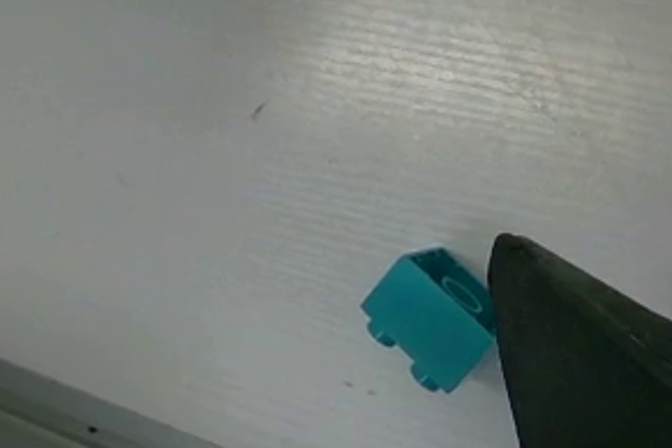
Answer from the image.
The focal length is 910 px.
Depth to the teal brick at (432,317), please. Around 22.6 centimetres.
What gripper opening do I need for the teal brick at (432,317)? Around 3.1 centimetres.
